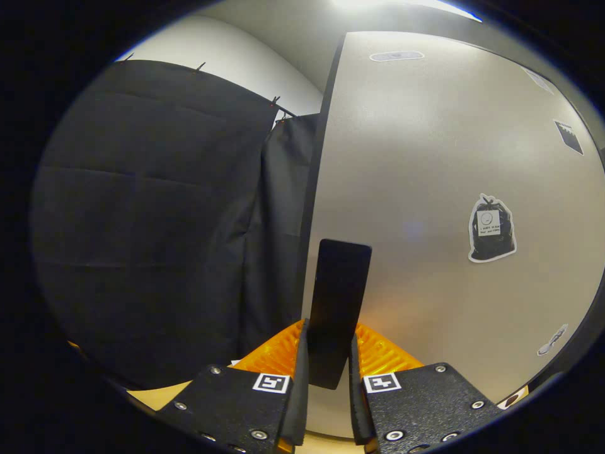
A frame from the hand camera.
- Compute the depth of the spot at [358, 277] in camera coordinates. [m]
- 0.106 m.
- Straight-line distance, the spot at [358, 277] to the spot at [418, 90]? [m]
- 0.188 m.
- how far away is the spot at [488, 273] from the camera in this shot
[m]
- 0.094 m.
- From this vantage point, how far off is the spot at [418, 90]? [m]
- 0.116 m.
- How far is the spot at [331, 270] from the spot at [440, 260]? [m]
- 0.080 m.
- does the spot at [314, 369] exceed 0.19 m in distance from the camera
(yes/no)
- No.
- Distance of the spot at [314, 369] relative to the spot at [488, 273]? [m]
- 0.153 m.
